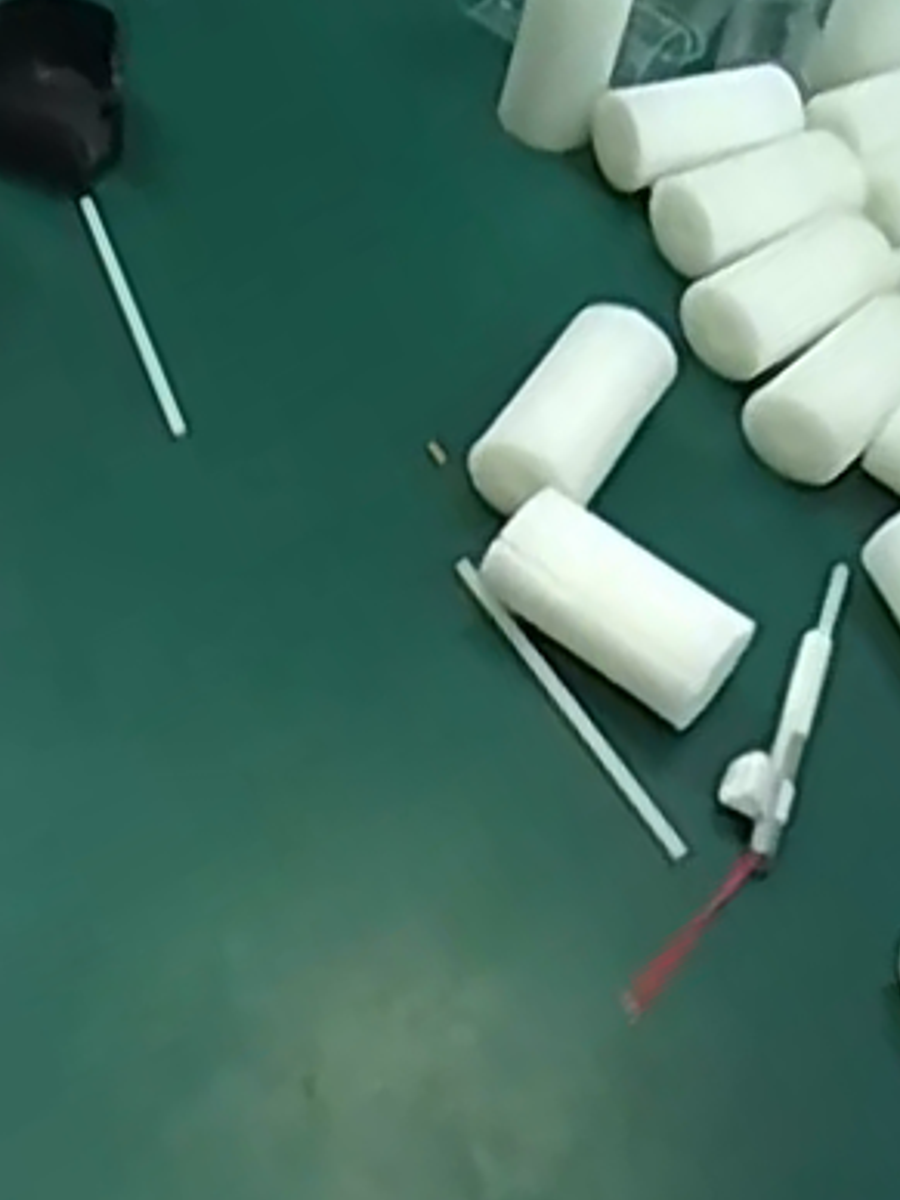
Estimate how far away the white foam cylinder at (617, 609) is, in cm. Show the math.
Opposite edges: (503, 527), (724, 686)
True span ~ 4.4 cm
Span in the image = sqrt((724 - 503)**2 + (686 - 527)**2) = 272 px
Focal length ~ 1800 px
Depth = focal length * true span / span in the image = 1800 * 4.4 / 272 = 29.1 cm
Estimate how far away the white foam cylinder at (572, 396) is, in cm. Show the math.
Opposite edges: (651, 320), (498, 514)
True span ~ 4.3 cm
Span in the image = sqrt((651 - 498)**2 + (514 - 320)**2) = 247 px
Depth = focal length * true span / span in the image = 1800 * 4.3 / 247 = 31.3 cm
